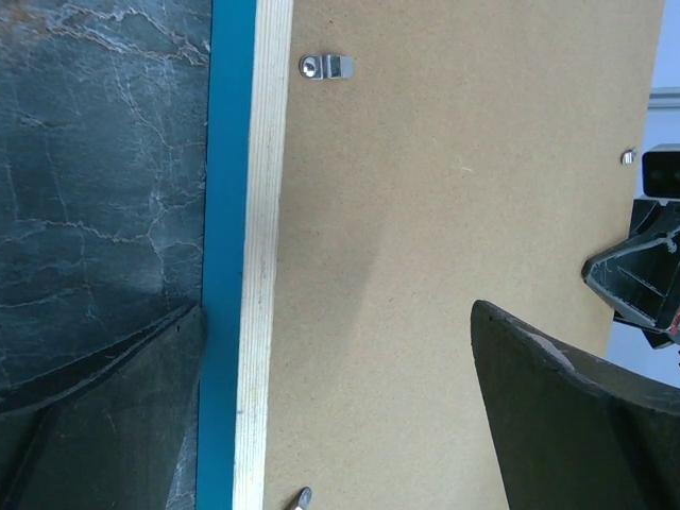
What's the distance between the gripper's fingertips and the small metal clip at (320, 66)? I need it in centimeters.
Answer: 8 centimetres.
